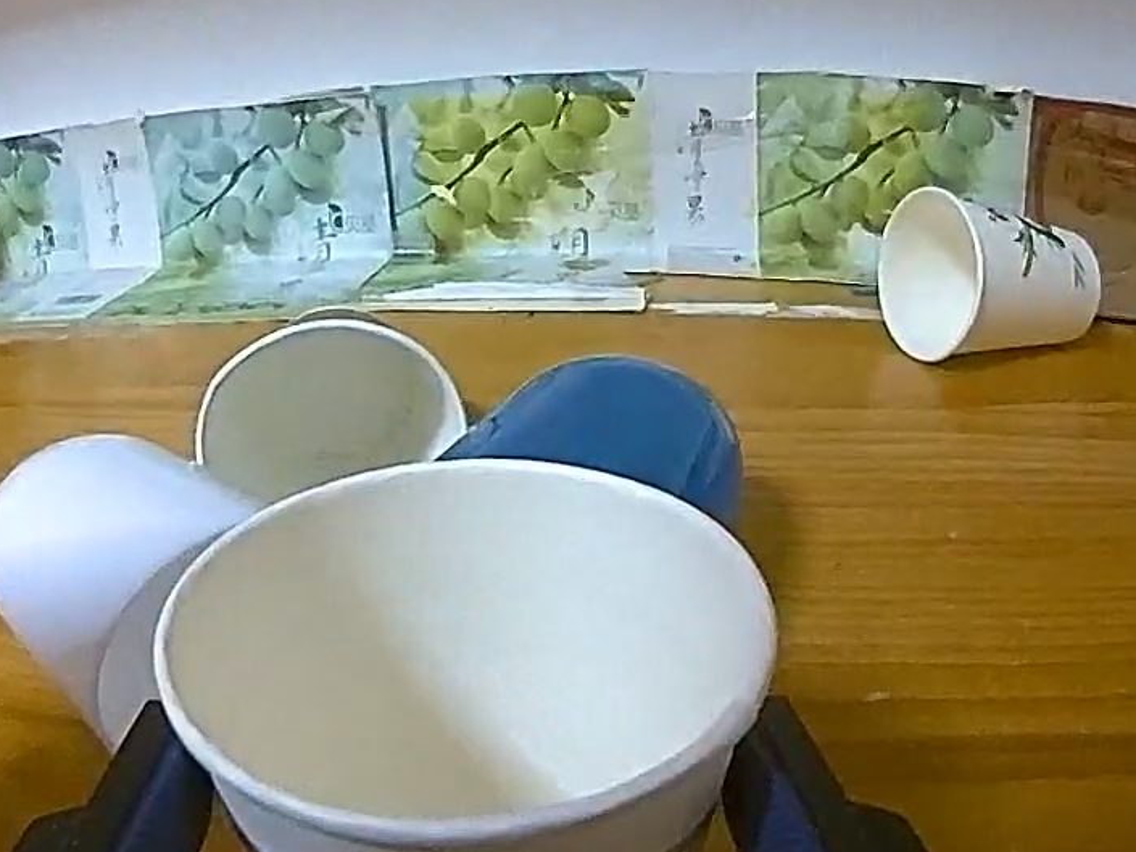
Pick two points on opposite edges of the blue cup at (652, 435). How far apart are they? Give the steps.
Real size ≈ 5.9 cm
Endpoints: (505, 400), (741, 456)
Size in pixels = √((741 - 505)² + (456 - 400)²) = 243 px
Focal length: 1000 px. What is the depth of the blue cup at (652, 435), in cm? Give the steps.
Distance = focal length × real size / size in pixels = 1000 × 5.9 / 243 = 24.3 cm
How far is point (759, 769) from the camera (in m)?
0.099
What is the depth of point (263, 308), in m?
0.512
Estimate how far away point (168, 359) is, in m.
0.459
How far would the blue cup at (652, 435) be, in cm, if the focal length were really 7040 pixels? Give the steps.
Distance = focal length × real size / size in pixels = 7040 × 5.9 / 243 = 170.9 cm
